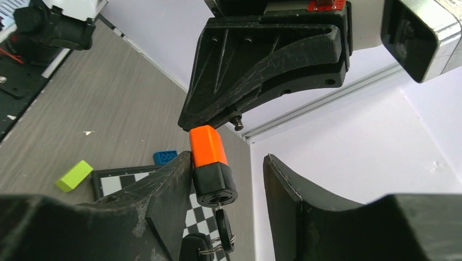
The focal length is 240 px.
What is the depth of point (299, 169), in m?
0.859
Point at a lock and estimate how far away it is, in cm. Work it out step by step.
Pixel: (206, 145)
Edges: (199, 127), (219, 205)
Size in pixels = √((219 − 199)² + (205 − 127)²) = 81 px
Actual size ≈ 4.9 cm
Distance = focal length × actual size ÷ size in pixels = 240 × 4.9 ÷ 81 = 14.5 cm
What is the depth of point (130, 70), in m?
0.630
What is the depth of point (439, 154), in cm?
63.3
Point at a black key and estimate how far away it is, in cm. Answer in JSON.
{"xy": [223, 228], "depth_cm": 13.0}
